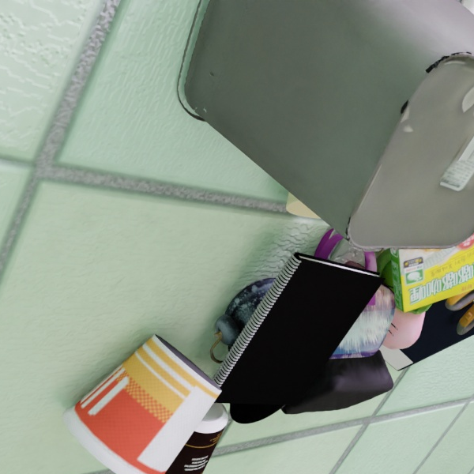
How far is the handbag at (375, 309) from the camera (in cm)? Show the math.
Edge pixels: (332, 229), (353, 358)
True size ≈ 16.3 cm
Size in pixels = √((353 - 332)² + (358 - 229)²) = 131 px
Focal length ≈ 720 px
Depth = focal length × true size / size in pixels = 720 × 16.3 / 131 = 89.6 cm
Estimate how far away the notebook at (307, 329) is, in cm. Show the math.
Edge pixels: (339, 264), (244, 404)
True size ≈ 19.8 cm
Size in pixels = √((339 - 244)² + (404 - 264)²) = 169 px
Depth = focal length × true size / size in pixels = 720 × 19.8 / 169 = 84.4 cm
